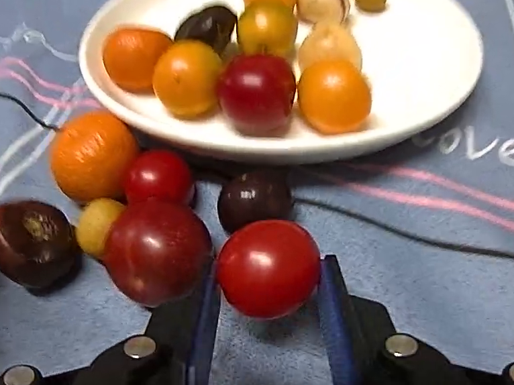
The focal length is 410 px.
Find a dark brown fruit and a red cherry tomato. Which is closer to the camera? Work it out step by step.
Dark brown fruit: at (29, 243), depth ≈ 14.7 cm
Red cherry tomato: at (268, 268), depth ≈ 10.9 cm
Comparison: 10.9 < 14.7
Answer: red cherry tomato
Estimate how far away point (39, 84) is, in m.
0.27
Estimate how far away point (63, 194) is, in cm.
19.6
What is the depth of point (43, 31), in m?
0.31
